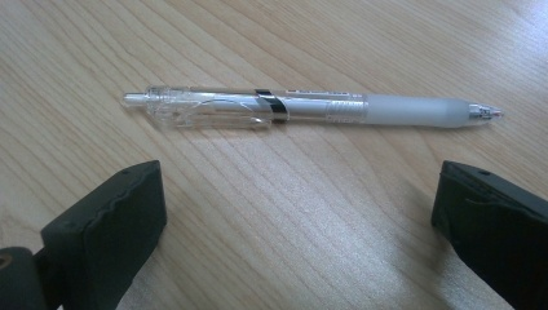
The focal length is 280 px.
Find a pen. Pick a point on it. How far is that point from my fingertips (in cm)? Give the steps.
Where the fingertips would meet: pixel (295, 171), depth ≈ 11.2 cm
Pen: pixel (181, 106), depth ≈ 11.0 cm
Ahead = object depth - fingertip depth = 11.0 - 11.2 = -0.2 cm
Right of the fingertips ≈ -4.5 cm
Down from the fingertips ≈ -2.5 cm
Total distance = sqrt(ahead^2 + right^2 + down^2) = sqrt((-0.2)^2 + (-4.5)^2 + (-2.5)^2) = 5.2 cm
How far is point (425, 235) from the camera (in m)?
0.10
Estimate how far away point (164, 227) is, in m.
0.10
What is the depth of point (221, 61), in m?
0.13
